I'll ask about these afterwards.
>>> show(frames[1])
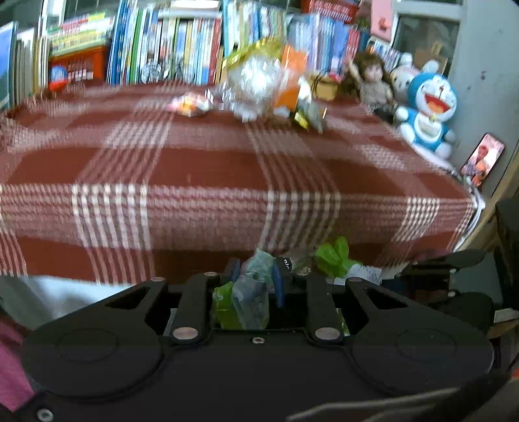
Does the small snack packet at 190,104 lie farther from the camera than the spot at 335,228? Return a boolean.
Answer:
True
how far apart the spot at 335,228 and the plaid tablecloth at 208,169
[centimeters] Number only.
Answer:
16.6
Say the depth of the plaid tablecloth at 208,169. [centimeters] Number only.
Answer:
26.0
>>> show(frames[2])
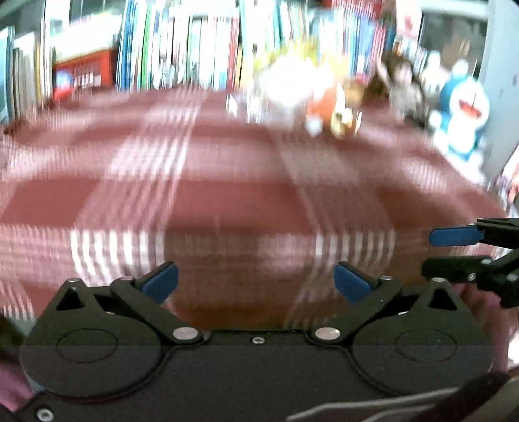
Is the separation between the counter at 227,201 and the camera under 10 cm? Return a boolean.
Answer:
False
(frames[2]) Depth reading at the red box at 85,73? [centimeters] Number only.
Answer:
49.9
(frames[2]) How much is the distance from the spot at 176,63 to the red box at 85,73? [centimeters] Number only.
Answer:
29.0
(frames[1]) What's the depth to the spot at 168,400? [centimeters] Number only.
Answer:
3.5
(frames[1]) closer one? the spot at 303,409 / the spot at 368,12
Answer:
spot at 303,409
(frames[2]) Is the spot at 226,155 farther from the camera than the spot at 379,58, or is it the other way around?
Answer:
spot at 379,58
